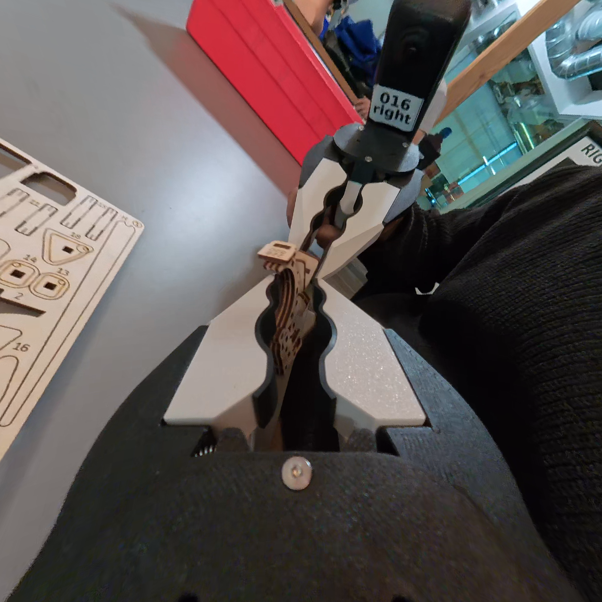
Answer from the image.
the depth at the grey bench at (136, 107) (cm)?
Answer:
20.0 cm
Please report the distance between the lens and the surface at (542, 150). Answer in cm.
Answer:
288.0 cm
Pick the farther one: the layered wooden assembly at (286, 312) or the surface at (380, 365).
Answer:
the layered wooden assembly at (286, 312)
Say how far the layered wooden assembly at (286, 312) is from the grey bench at (136, 107). Answer in cm.
Answer:
21.0 cm
closer one? the surface at (591, 453) / the surface at (482, 67)
Answer:
the surface at (591, 453)
